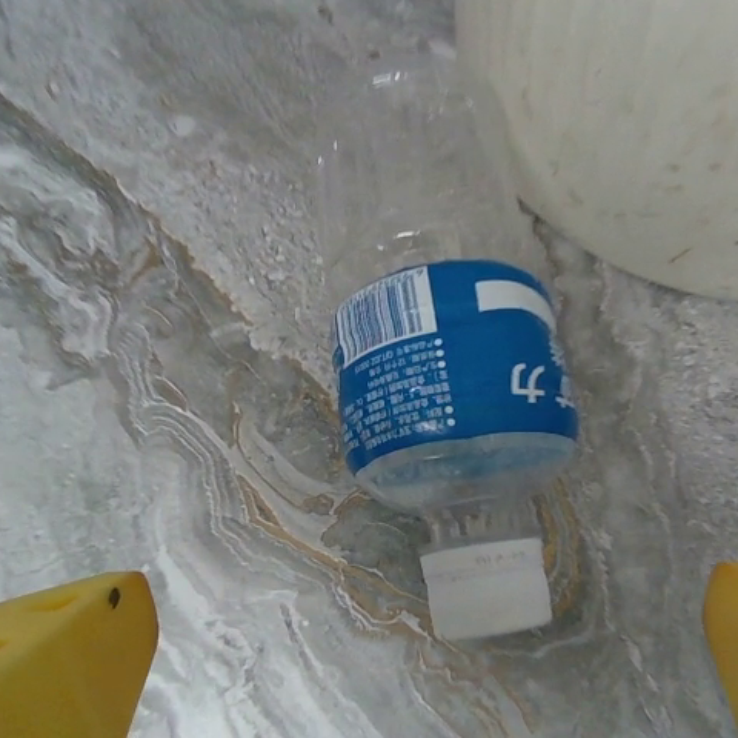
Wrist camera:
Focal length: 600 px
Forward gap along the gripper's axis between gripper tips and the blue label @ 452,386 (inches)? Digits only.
2.1

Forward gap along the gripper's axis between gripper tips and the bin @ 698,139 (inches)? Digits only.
3.4

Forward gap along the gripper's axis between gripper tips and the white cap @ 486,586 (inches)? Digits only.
1.4

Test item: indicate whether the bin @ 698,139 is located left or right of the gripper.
right

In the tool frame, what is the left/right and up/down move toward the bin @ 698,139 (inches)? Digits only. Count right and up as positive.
2.6, 2.4

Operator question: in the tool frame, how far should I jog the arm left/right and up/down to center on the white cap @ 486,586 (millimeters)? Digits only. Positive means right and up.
14, -34

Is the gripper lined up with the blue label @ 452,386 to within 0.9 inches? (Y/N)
Y.

